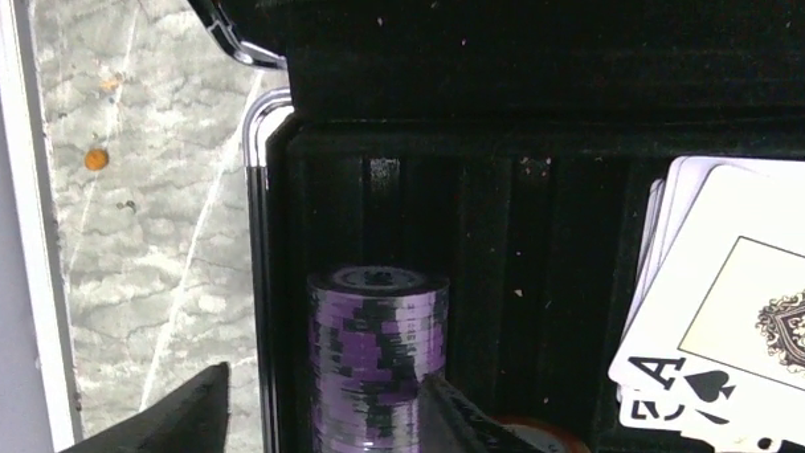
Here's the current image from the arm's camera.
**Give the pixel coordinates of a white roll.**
There isn't a white roll in this view.

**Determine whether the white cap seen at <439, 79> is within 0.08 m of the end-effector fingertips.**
I can't spot any white cap.

